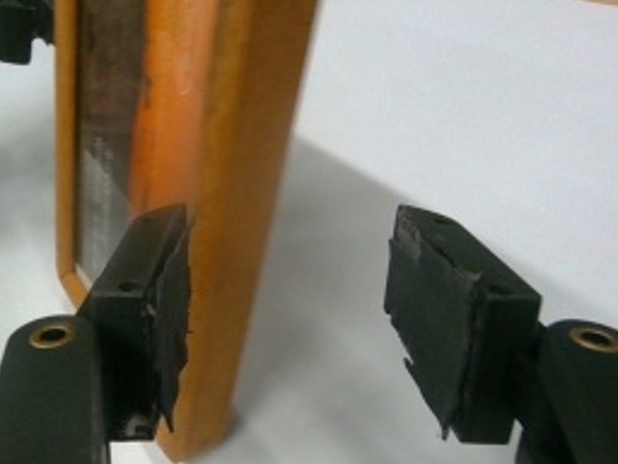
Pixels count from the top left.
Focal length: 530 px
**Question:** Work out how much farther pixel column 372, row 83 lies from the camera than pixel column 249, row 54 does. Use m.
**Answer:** 0.225 metres

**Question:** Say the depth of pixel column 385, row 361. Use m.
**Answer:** 0.206 metres

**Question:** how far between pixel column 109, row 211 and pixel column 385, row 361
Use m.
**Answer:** 0.118 metres

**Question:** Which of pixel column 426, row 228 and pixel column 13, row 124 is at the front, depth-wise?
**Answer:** pixel column 426, row 228

